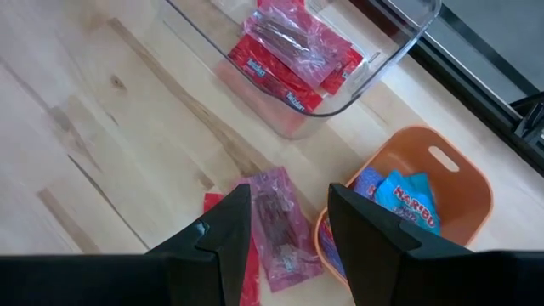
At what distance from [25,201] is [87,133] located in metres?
0.083

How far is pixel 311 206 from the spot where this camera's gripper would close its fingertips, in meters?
0.180

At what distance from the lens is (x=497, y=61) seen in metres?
1.356

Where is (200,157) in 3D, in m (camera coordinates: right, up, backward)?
(-0.073, -0.006, -0.286)

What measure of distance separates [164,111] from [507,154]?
0.386m

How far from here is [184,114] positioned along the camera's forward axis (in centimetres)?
29.5

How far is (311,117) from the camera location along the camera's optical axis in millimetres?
298

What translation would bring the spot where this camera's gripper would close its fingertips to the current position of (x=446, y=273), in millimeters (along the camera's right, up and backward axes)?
(20, -3, 61)

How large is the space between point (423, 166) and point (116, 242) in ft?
1.023

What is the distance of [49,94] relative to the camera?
28.7 cm

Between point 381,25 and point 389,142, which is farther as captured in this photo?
point 381,25

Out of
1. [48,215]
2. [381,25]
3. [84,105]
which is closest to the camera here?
[48,215]

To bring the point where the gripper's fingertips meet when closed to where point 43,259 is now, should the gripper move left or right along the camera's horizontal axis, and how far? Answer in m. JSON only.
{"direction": "left", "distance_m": 0.038}

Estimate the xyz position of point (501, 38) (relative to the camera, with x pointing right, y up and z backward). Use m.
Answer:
(1.163, 0.571, -1.385)

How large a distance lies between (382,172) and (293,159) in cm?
9.4

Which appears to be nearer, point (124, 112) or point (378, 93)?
point (124, 112)

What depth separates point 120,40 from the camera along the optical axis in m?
0.307

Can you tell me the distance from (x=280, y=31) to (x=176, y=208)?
21.4 cm

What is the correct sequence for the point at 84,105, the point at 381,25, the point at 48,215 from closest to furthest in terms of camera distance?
the point at 48,215
the point at 84,105
the point at 381,25

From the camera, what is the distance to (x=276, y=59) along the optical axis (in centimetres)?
29.9

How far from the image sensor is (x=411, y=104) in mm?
319

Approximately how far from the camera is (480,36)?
1.380 meters

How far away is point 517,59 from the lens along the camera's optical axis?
4.482 ft

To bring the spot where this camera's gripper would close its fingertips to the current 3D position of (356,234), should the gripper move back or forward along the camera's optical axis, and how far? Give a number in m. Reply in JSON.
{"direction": "back", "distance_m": 0.027}

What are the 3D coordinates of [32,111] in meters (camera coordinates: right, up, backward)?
(-0.245, 0.041, -0.282)

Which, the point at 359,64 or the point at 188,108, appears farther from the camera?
the point at 359,64

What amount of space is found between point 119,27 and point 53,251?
0.242m
